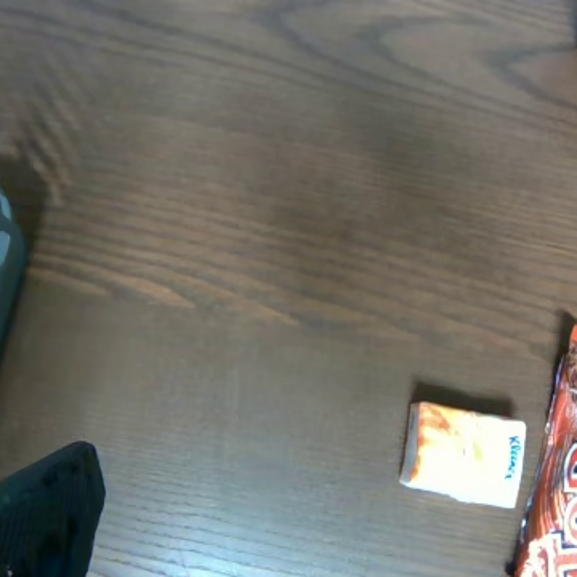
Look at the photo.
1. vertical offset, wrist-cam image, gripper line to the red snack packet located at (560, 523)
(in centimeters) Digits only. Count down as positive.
20.7
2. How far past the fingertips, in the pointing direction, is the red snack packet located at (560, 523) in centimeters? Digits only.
16.0
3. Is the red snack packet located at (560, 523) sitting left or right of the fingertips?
right
